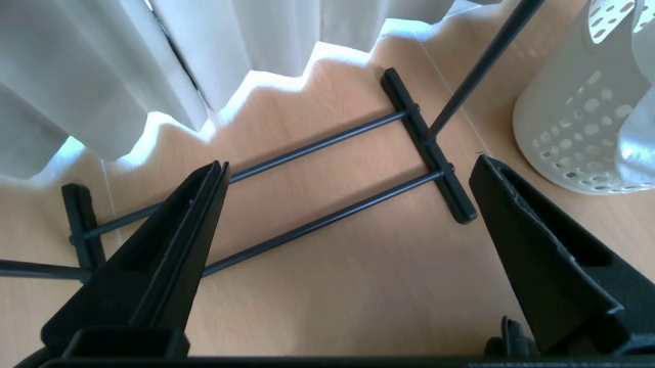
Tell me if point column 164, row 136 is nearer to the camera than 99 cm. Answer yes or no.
Yes
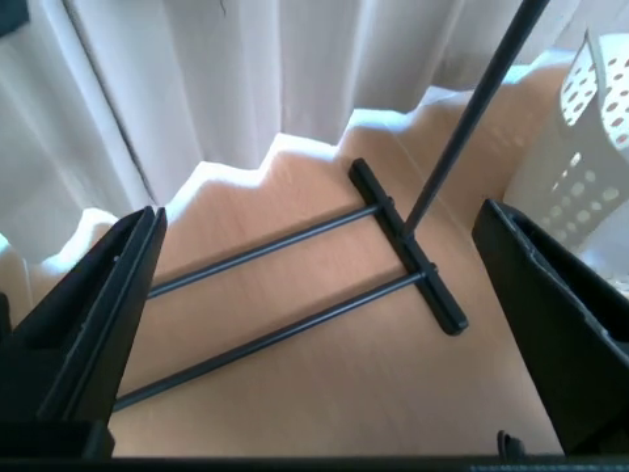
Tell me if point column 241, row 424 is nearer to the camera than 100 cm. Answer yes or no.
Yes
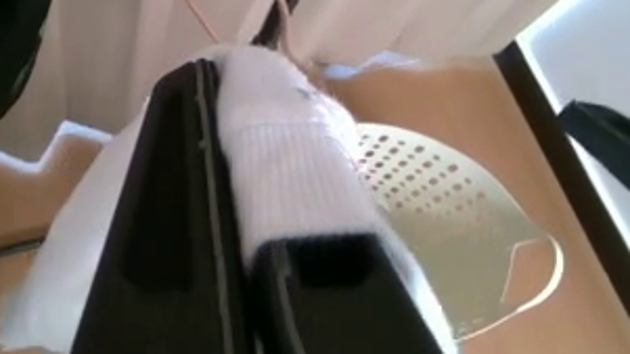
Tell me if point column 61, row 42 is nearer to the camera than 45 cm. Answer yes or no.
No
